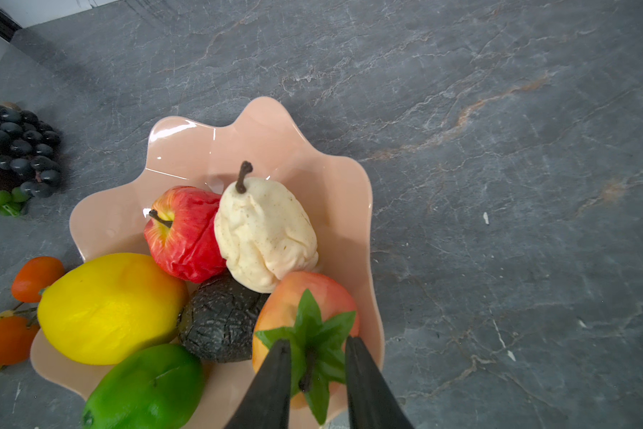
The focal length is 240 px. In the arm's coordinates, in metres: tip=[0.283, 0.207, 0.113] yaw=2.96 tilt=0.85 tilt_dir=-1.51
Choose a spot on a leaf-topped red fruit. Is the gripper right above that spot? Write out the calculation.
Leaf-topped red fruit: pixel (300, 300)
Going straight down, the gripper lands at: (318, 346)
Gap right in the picture ≈ -0.007 m
Gap up in the picture ≈ 0.017 m
Picture right, in the arm's axes = (cos(yaw), sin(yaw)) = (cos(2.96), sin(2.96)) = (-0.984, 0.181)
Picture up, in the arm's axes = (-sin(yaw), cos(yaw)) = (-0.181, -0.984)
Move = gap right · picture right + gap up · picture up = -0.007 · (-0.984, 0.181) + 0.017 · (-0.181, -0.984) = (0.004, -0.018) m
Target = tip + move = (0.283, 0.207) + (0.004, -0.018) = (0.287, 0.189) m
Distance to move = √(0.004² + (-0.018)²) = 0.018 m
Lined up (within 0.02 m)? 0.018 < 0.02, so yes
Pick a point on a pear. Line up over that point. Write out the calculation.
Pear: pixel (267, 237)
Going straight down, the gripper lands at: (318, 346)
Gap right in the picture ≈ -0.027 m
Gap up in the picture ≈ 0.047 m
Picture right, in the arm's axes = (cos(yaw), sin(yaw)) = (cos(2.96), sin(2.96)) = (-0.984, 0.181)
Picture up, in the arm's axes = (-sin(yaw), cos(yaw)) = (-0.181, -0.984)
Move = gap right · picture right + gap up · picture up = -0.027 · (-0.984, 0.181) + 0.047 · (-0.181, -0.984) = (0.018, -0.051) m
Target = tip + move = (0.283, 0.207) + (0.018, -0.051) = (0.301, 0.156) m
Distance to move = √(0.018² + (-0.051)²) = 0.054 m
Lined up before moving (within 0.02 m)? 0.054 ≥ 0.02, so no
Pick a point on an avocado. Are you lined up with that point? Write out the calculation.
Avocado: pixel (222, 318)
Going straight down, the gripper lands at: (318, 346)
Gap right in the picture ≈ -0.070 m
Gap up in the picture ≈ 0.009 m
Picture right, in the arm's axes = (cos(yaw), sin(yaw)) = (cos(2.96), sin(2.96)) = (-0.984, 0.181)
Picture up, in the arm's axes = (-sin(yaw), cos(yaw)) = (-0.181, -0.984)
Move = gap right · picture right + gap up · picture up = -0.070 · (-0.984, 0.181) + 0.009 · (-0.181, -0.984) = (0.067, -0.022) m
Target = tip + move = (0.283, 0.207) + (0.067, -0.022) = (0.350, 0.185) m
Distance to move = √(0.067² + (-0.022)²) = 0.071 m
Lined up (within 0.02 m)? 0.071 ≥ 0.02, so no
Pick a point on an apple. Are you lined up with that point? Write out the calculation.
Apple: pixel (184, 233)
Going straight down, the gripper lands at: (318, 346)
Gap right in the picture ≈ -0.095 m
Gap up in the picture ≈ 0.058 m
Picture right, in the arm's axes = (cos(yaw), sin(yaw)) = (cos(2.96), sin(2.96)) = (-0.984, 0.181)
Picture up, in the arm's axes = (-sin(yaw), cos(yaw)) = (-0.181, -0.984)
Move = gap right · picture right + gap up · picture up = -0.095 · (-0.984, 0.181) + 0.058 · (-0.181, -0.984) = (0.083, -0.074) m
Target = tip + move = (0.283, 0.207) + (0.083, -0.074) = (0.366, 0.133) m
Distance to move = √(0.083² + (-0.074)²) = 0.111 m
Lined up (within 0.02 m)? 0.111 ≥ 0.02, so no
